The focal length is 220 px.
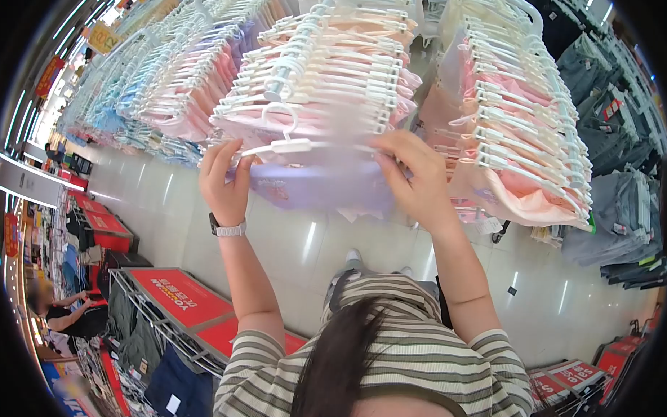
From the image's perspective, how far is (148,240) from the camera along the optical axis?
1.978m

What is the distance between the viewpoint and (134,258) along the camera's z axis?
181.8 centimetres

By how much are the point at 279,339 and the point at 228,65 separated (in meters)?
0.598

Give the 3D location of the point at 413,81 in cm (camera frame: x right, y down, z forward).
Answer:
(12.2, -19.6, 28.5)

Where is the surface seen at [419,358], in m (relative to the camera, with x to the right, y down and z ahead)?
(0.097, 0.172, 0.198)

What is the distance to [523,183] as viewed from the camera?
0.252 metres

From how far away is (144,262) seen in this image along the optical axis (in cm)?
189.6

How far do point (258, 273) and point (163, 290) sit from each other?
4.204 ft

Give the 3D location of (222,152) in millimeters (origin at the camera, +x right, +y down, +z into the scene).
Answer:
(-139, -70, 247)

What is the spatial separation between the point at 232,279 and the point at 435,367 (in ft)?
1.060

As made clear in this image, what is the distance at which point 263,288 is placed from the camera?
37.0 cm

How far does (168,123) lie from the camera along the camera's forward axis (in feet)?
1.254

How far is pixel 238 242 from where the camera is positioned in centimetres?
31.7

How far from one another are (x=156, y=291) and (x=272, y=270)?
2.941ft

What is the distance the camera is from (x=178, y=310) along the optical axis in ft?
3.138

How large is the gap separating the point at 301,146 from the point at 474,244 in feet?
4.798

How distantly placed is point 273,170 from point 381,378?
11.53 inches

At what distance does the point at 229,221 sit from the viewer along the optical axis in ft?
0.948
